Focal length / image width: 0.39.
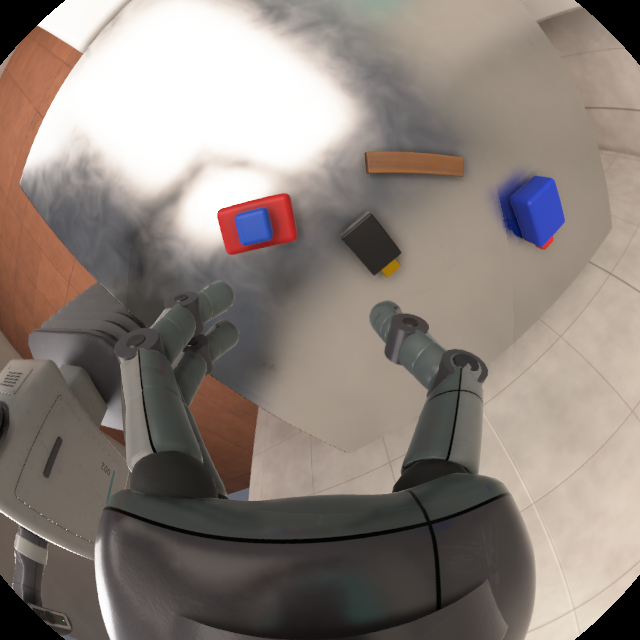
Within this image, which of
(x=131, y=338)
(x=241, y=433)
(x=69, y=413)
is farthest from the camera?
(x=241, y=433)

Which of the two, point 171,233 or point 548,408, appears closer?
point 171,233

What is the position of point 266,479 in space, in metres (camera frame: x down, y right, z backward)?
(0.690, -0.231, -0.895)

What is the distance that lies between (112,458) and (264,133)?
0.660 metres

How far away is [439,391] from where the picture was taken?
0.234ft

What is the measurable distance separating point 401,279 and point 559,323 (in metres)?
0.562

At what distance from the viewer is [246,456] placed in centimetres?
213.2

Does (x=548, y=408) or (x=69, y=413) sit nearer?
(x=69, y=413)

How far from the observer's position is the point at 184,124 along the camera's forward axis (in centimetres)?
20.7

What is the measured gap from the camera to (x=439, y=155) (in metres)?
0.241

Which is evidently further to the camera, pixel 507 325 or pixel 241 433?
pixel 241 433

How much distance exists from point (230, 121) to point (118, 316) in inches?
17.50

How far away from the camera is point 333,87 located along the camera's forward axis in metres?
0.203

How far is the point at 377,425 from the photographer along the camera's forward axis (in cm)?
51.7

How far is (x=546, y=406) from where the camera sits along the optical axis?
380 millimetres

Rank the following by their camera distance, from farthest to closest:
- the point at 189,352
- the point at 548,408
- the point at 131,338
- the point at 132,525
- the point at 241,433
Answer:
the point at 241,433
the point at 548,408
the point at 189,352
the point at 131,338
the point at 132,525

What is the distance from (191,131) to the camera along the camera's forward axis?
0.214 meters

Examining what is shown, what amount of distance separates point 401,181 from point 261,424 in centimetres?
127.4

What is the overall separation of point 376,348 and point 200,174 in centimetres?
36.9

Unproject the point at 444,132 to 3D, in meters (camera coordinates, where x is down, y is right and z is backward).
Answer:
(-0.251, 0.167, -0.233)

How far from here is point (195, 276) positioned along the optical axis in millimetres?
314

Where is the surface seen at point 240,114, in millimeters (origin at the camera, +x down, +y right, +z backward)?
(-247, -96, -213)

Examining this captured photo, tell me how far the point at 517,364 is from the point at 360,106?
0.678 meters
